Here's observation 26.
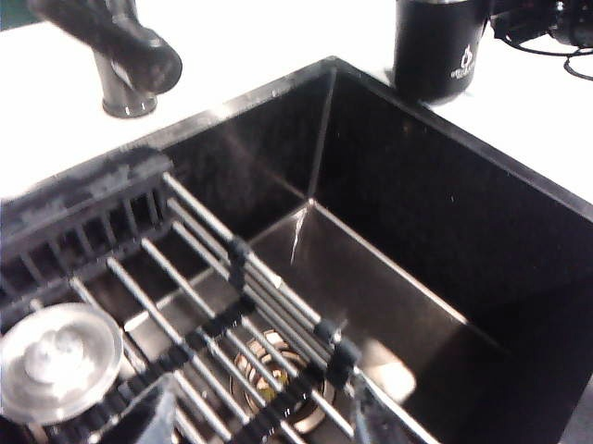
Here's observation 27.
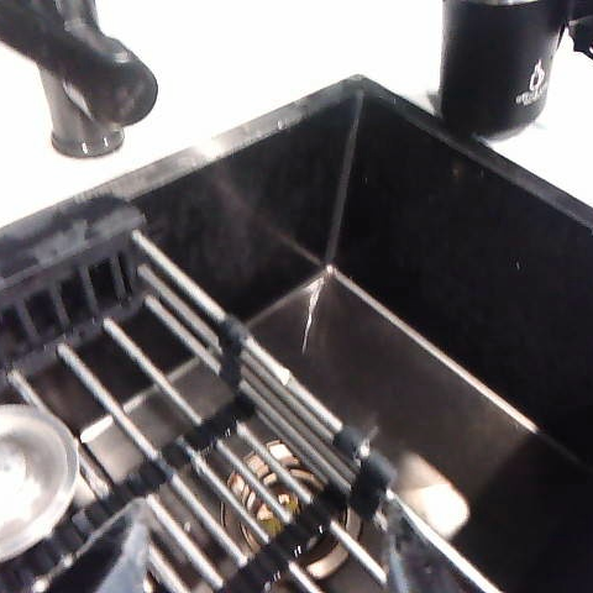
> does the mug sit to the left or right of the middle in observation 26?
Right
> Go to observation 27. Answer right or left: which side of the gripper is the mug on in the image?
Right
